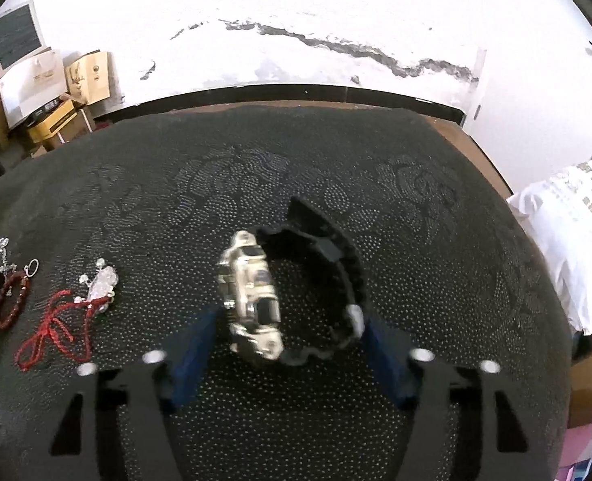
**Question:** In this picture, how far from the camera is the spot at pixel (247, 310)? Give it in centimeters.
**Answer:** ~8.3 centimeters

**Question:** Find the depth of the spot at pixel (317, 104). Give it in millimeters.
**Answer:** ~1244 millimeters

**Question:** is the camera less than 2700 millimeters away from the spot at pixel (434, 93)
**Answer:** Yes

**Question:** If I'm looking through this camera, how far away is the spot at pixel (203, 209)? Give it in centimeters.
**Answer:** ~16.2 centimeters

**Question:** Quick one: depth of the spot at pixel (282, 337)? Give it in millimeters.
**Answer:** ~113 millimeters

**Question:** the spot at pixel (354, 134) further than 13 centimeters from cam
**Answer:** Yes

